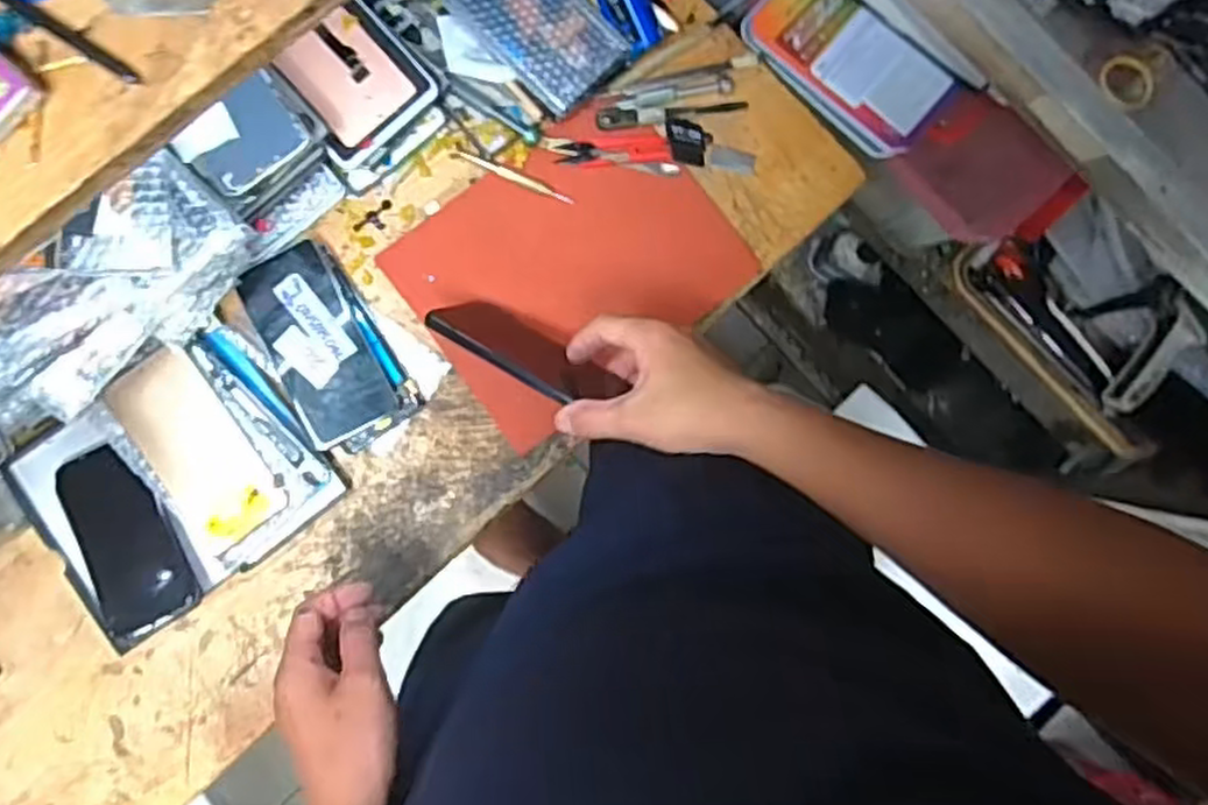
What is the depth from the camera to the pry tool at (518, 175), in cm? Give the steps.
Edge pixels: (453, 149), (572, 203)
Real size parallel to the image plane: about 11.2 cm
Size in the image = sqrt((572 - 453)^2 + (203 - 149)^2) = 131 px
Focal length: about 850 px
Distance from the camera = focal length * real size / size in the image = 850 * 11.2 / 131 = 72.7 cm
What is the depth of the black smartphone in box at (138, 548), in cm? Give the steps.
Edge pixels: (81, 454), (161, 626)
Real size parallel to the image plane: about 14.9 cm
Size in the image = sqrt((161 - 81)^2 + (626 - 454)^2) = 190 px
Distance from the camera = focal length * real size / size in the image = 850 * 14.9 / 190 = 66.7 cm
